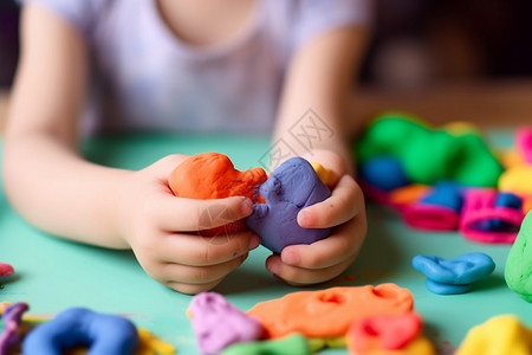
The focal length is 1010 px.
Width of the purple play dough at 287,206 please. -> 5.4 cm
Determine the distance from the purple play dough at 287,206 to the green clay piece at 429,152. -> 19.4 cm
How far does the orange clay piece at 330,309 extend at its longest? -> 9.0 cm
